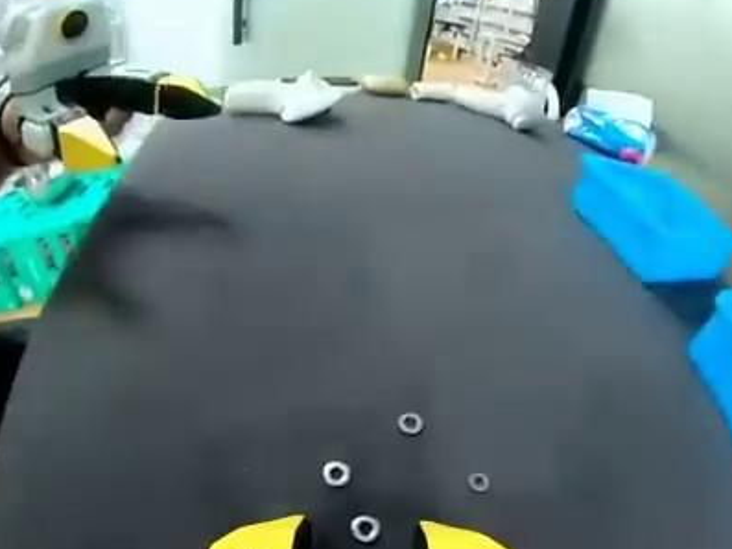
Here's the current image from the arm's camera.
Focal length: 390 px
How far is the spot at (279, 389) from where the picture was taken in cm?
15.7
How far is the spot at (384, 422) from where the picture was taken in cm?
15.0
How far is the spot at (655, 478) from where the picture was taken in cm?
13.2
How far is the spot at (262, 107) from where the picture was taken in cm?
40.3
